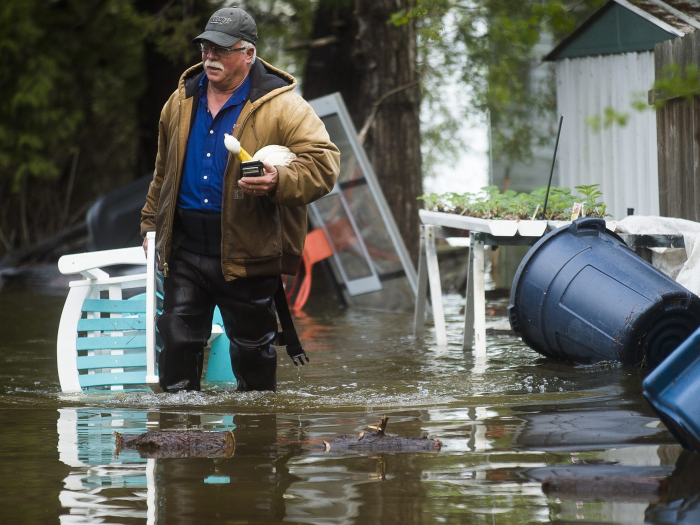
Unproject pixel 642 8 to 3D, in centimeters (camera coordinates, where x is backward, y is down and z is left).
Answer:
(-1752, -202, -232)

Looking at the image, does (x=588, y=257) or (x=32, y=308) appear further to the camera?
(x=32, y=308)

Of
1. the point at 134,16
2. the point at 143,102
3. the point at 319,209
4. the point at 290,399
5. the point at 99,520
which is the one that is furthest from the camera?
the point at 143,102

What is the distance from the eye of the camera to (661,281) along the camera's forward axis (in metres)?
11.5

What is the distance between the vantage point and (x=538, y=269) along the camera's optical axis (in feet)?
40.2

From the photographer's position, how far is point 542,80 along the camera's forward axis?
3200 centimetres

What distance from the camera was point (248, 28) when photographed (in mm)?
10391

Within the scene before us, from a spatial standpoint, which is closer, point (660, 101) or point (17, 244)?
point (660, 101)

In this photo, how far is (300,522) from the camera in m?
6.43

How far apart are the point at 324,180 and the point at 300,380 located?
2343 millimetres

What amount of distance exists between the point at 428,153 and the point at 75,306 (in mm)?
29273

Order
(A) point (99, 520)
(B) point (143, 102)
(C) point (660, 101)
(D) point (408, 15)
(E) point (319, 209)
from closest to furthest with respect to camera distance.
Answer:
(C) point (660, 101), (A) point (99, 520), (D) point (408, 15), (E) point (319, 209), (B) point (143, 102)

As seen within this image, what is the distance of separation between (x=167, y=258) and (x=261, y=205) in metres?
0.52

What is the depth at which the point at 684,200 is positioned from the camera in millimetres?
14043

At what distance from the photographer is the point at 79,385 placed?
11.5 meters

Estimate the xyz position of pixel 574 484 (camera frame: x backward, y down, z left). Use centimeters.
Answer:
(-698, 70, -71)

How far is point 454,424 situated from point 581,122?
9365 millimetres

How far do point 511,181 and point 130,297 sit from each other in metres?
19.0

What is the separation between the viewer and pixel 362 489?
713cm

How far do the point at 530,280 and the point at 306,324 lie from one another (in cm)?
666

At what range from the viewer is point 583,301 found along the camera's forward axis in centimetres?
1174

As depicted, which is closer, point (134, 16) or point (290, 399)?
point (290, 399)

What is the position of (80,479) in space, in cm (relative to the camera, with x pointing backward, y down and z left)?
(-761, 74, 93)
